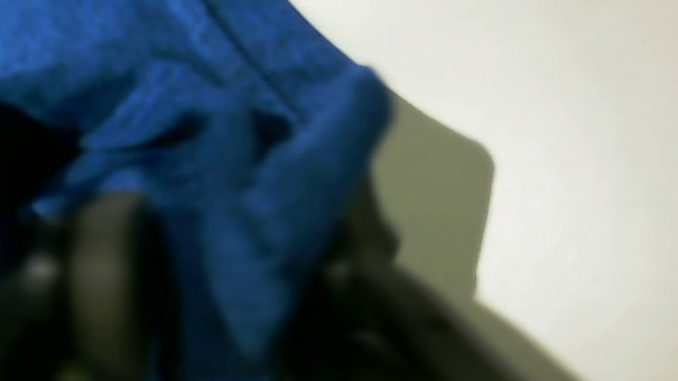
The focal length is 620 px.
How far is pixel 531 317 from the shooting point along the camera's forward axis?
120mm

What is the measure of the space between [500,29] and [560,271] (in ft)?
0.167

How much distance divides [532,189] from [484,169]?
10mm

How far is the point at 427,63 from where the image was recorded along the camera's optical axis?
0.467ft

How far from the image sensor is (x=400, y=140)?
14.1 cm

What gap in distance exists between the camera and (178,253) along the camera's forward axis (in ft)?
0.319

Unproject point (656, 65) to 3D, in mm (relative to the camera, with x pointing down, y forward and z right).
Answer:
(-21, 121, 55)

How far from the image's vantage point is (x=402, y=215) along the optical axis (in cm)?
13.6

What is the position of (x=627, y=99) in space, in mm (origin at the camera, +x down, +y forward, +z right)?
(-16, 122, 51)

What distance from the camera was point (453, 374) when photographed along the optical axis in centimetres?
7.2

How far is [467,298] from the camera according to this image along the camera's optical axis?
126mm

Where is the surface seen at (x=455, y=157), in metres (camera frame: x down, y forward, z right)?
(-0.006, 0.134, 0.023)

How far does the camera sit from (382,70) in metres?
0.147

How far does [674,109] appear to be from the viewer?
0.388ft
